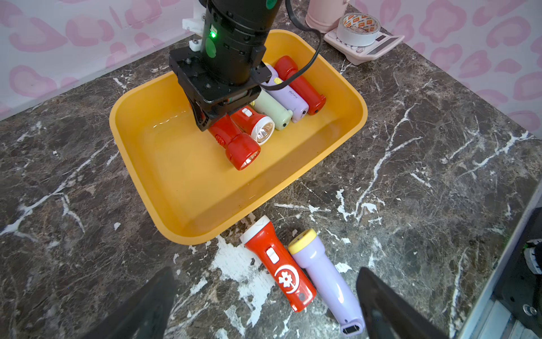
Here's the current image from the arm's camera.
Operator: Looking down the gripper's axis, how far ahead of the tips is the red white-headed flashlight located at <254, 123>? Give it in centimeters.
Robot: The red white-headed flashlight located at <254, 123> is 23.7 centimeters ahead.
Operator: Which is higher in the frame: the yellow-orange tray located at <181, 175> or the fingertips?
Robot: The yellow-orange tray located at <181, 175> is higher in the frame.
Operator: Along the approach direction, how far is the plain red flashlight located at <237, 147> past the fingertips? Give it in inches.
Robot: Looks like 7.3 inches.
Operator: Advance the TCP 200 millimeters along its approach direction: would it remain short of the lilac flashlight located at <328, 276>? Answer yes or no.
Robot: No
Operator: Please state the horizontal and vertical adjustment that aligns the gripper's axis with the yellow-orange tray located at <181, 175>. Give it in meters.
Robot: Aligning the claw with the yellow-orange tray located at <181, 175> in the gripper's own frame takes 0.139 meters to the left and 0.064 meters down.
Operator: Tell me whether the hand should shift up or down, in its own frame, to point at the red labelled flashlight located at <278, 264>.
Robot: To aim directly at the red labelled flashlight located at <278, 264>, the end effector must shift, in its own frame, down.
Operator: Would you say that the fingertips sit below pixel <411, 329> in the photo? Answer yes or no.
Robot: No.
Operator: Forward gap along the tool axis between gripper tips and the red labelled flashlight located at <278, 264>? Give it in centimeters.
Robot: The red labelled flashlight located at <278, 264>: 10.3 centimeters.
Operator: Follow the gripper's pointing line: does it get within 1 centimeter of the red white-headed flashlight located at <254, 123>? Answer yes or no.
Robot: No
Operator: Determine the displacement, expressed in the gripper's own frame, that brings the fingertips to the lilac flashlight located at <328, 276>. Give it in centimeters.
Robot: The hand-frame displacement from the fingertips to the lilac flashlight located at <328, 276> is 8.0 centimeters to the right, 13.9 centimeters down and 9.8 centimeters forward.
